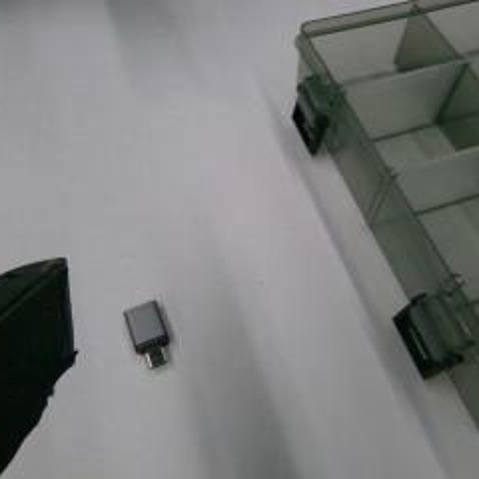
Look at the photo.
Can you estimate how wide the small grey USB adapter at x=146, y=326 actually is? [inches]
0.6 inches.
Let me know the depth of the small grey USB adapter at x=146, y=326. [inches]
7.0 inches.
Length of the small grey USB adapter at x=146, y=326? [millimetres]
26 millimetres.
